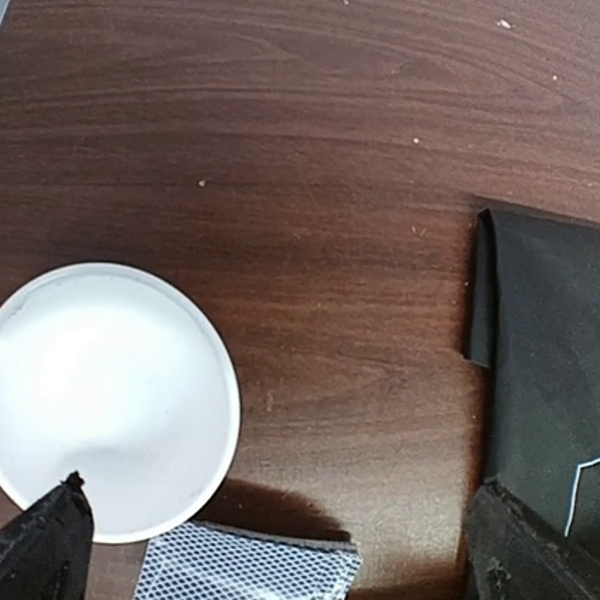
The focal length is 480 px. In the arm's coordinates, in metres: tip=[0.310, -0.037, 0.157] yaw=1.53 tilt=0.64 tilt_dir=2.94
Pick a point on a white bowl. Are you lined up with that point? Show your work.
White bowl: at (105, 378)
Going straight down, the gripper lands at: (249, 428)
Offset right in the picture ≈ -0.072 m
Offset up in the picture ≈ 0.024 m
Picture right, in the arm's axes = (cos(yaw), sin(yaw)) = (cos(1.53), sin(1.53)) = (0.041, 0.999)
Picture up, in the arm's axes = (-sin(yaw), cos(yaw)) = (-0.999, 0.041)
Move = offset right × picture right + offset up × picture up = -0.072 × (0.041, 0.999) + 0.024 × (-0.999, 0.041) = (-0.027, -0.071) m
Goal = tip + move = (0.310, -0.037) + (-0.027, -0.071) = (0.283, -0.108) m
Length of the move = √((-0.027)² + (-0.071)²) = 0.076 m
Lined up (within 0.02 m)? 0.076 ≥ 0.02, so no
